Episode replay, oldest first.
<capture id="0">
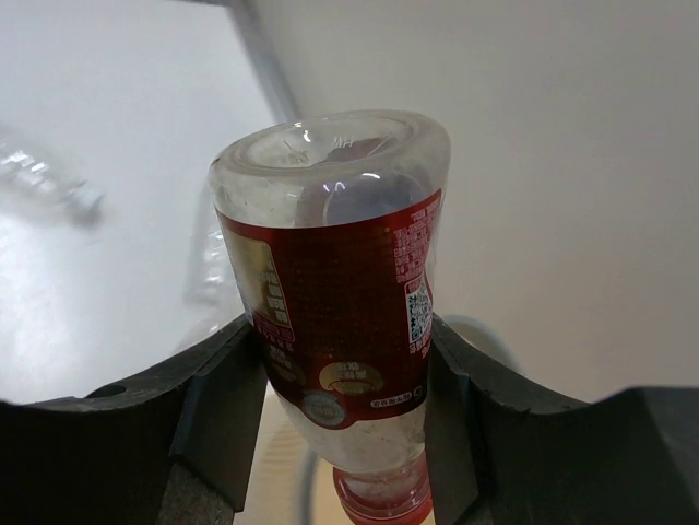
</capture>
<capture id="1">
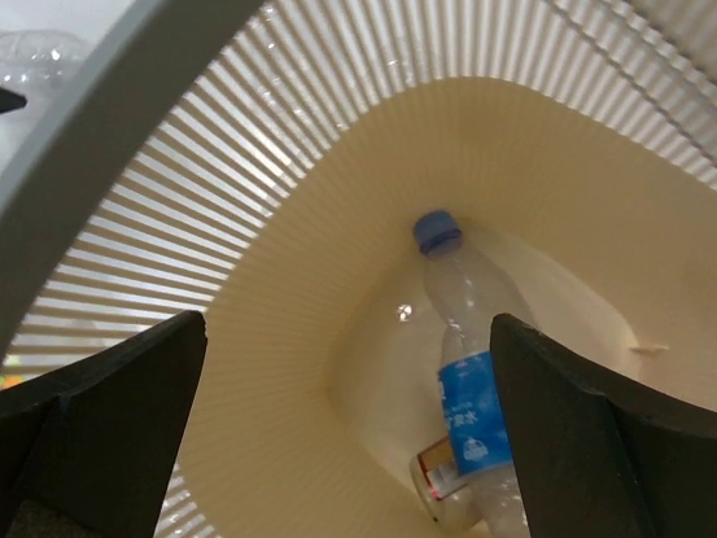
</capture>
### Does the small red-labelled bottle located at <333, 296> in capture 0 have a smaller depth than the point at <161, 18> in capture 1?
yes

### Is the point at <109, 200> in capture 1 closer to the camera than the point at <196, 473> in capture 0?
no

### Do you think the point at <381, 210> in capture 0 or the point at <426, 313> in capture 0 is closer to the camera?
point at <381, 210> in capture 0

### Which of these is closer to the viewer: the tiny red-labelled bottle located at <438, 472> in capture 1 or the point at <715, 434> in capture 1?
point at <715, 434> in capture 1

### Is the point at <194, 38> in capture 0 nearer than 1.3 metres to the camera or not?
yes

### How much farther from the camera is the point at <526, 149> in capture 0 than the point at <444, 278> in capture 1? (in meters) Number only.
0.076

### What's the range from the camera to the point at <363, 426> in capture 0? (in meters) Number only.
0.117

